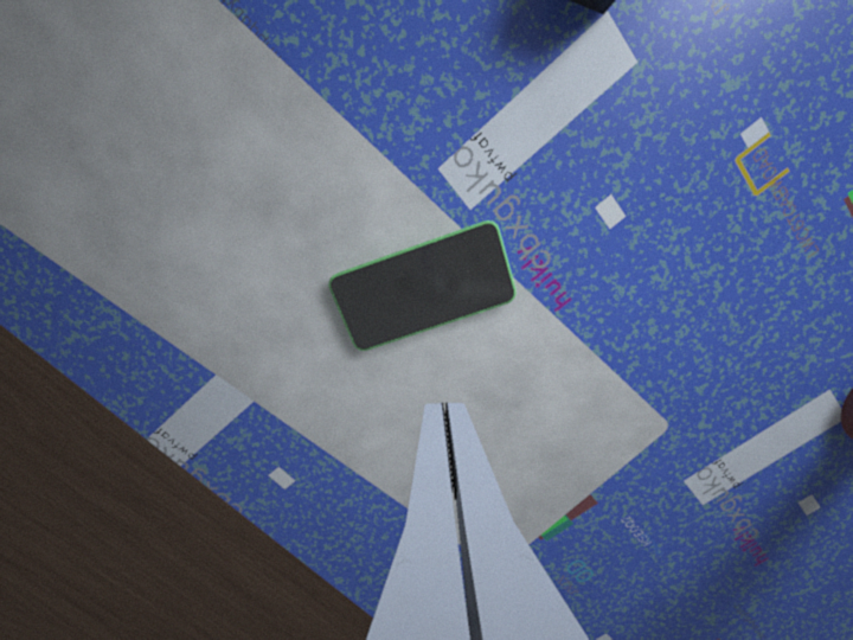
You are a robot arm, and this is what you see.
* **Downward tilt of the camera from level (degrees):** 74
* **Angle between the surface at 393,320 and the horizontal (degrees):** 0
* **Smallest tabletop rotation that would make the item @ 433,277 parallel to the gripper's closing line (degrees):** 19
